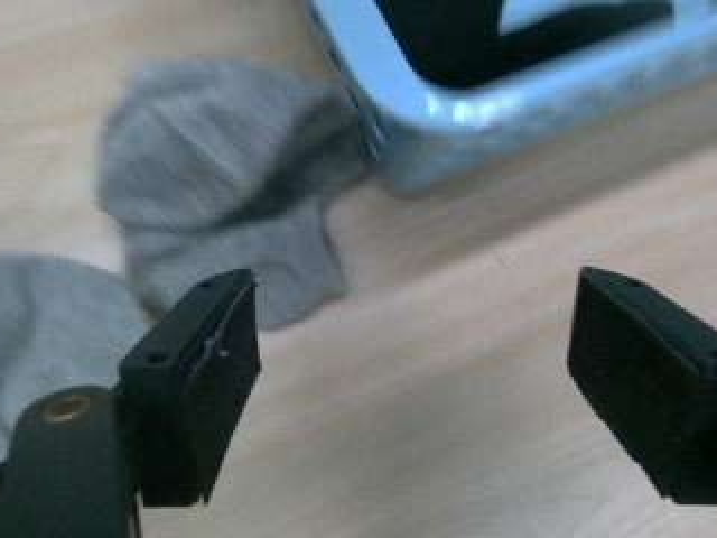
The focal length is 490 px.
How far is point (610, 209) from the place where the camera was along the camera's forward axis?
181 mm

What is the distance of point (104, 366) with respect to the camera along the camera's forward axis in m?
0.157

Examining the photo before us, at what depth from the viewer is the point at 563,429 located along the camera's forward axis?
0.171m

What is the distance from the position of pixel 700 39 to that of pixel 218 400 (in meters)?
0.117

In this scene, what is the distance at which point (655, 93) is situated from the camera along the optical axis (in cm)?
18.2

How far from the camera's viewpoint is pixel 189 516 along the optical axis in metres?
0.156

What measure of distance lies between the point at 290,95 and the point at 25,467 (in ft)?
0.355

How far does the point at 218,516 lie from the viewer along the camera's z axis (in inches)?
6.17

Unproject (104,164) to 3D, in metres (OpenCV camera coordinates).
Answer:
(-0.077, -0.032, 0.148)

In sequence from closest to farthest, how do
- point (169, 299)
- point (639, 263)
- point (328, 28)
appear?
point (328, 28) → point (169, 299) → point (639, 263)

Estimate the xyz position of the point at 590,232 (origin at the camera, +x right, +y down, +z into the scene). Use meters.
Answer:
(0.087, -0.014, 0.179)

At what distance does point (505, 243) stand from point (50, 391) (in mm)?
160

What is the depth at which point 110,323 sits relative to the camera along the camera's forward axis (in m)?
0.160

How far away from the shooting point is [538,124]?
0.471 feet

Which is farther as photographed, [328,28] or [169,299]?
[169,299]

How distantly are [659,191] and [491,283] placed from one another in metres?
0.077

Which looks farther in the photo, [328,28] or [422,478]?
[422,478]

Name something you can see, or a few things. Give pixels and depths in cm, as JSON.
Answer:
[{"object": "grey sock", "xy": [218, 202], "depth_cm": 14.2}, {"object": "blue basket", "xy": [520, 95], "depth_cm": 9.3}]
